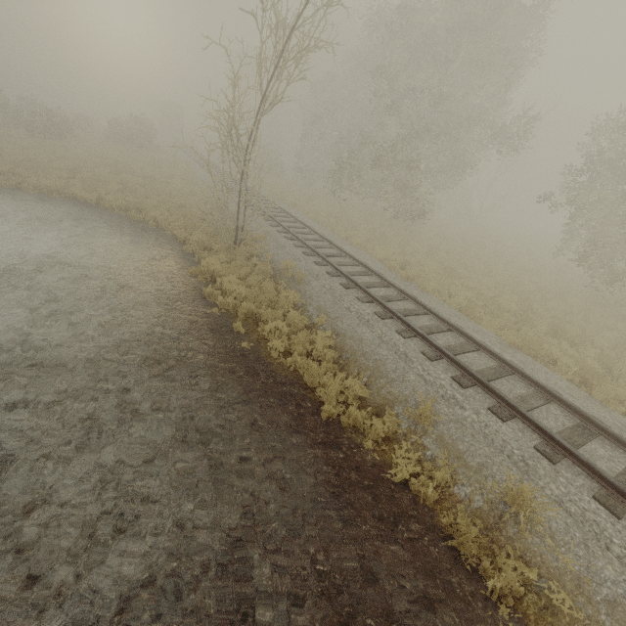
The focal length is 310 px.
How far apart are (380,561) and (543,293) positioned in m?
16.5

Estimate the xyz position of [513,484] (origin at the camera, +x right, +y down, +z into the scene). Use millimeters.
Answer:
(3033, 2603, 4746)

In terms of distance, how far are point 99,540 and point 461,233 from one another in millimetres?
29923

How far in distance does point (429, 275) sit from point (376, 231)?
7.88 m

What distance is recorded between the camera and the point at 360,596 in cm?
401

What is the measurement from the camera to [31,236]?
1121cm

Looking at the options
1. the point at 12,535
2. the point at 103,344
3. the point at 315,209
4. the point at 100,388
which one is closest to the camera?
the point at 12,535

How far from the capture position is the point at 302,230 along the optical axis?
642 inches

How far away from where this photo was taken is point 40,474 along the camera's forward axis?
14.9ft

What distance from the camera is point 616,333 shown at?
12.9m

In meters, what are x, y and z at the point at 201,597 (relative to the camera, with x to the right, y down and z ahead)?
(-1.33, 3.38, 3.72)

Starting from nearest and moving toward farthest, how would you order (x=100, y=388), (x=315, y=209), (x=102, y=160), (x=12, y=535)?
(x=12, y=535), (x=100, y=388), (x=315, y=209), (x=102, y=160)

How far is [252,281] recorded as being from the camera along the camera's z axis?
1066 centimetres

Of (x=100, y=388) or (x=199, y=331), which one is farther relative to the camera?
(x=199, y=331)

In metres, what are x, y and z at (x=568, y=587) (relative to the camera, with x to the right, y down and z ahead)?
(3.38, 3.62, 4.13)

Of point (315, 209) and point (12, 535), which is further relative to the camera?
point (315, 209)

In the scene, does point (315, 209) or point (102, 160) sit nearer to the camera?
point (315, 209)

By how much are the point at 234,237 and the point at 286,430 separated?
9.86 meters

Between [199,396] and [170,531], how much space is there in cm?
246

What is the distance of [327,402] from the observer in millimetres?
6461

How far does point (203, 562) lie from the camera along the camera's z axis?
401 centimetres

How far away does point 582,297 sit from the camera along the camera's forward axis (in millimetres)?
16797

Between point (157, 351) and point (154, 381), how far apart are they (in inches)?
39.7
